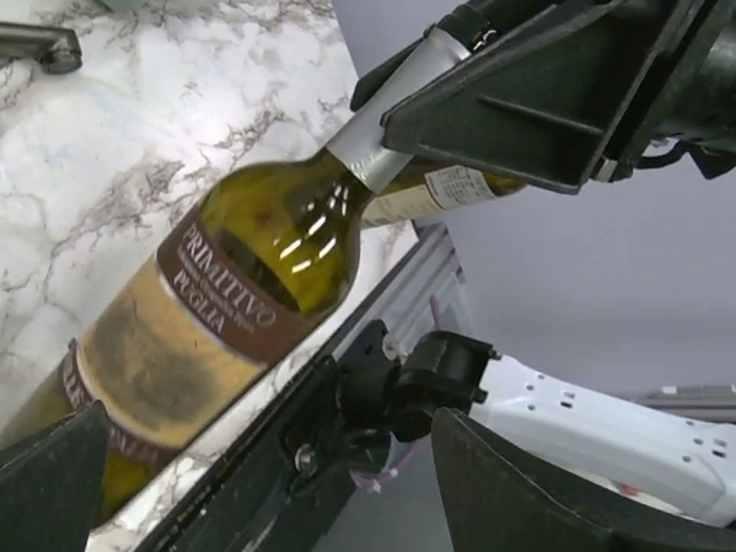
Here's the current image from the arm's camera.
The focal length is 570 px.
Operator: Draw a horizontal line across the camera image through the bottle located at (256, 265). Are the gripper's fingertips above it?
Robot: no
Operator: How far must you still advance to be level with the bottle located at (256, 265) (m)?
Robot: 0.081 metres
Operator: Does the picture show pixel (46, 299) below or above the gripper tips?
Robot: above
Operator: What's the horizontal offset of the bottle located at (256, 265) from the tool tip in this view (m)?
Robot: 0.008 metres to the left
